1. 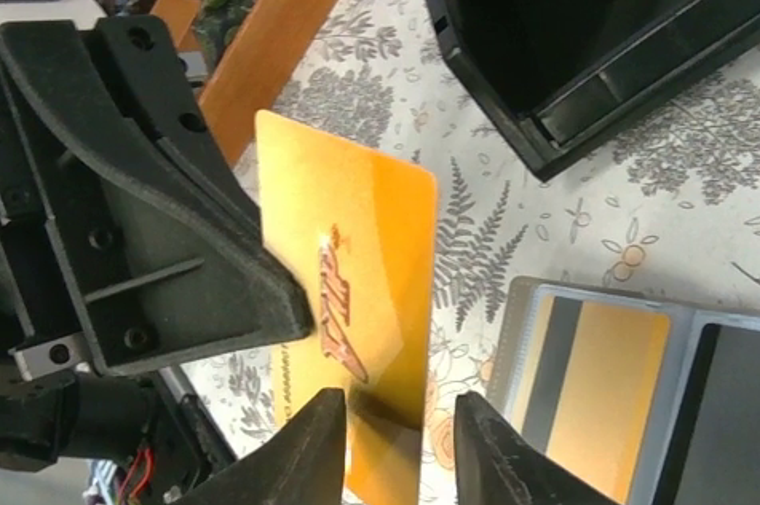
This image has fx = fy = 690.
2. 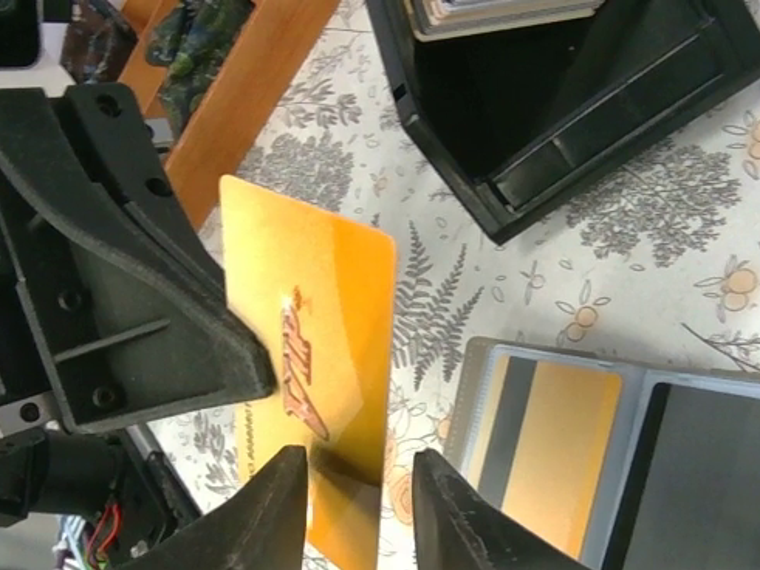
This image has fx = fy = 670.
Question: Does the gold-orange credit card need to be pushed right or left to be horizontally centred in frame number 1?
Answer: Left

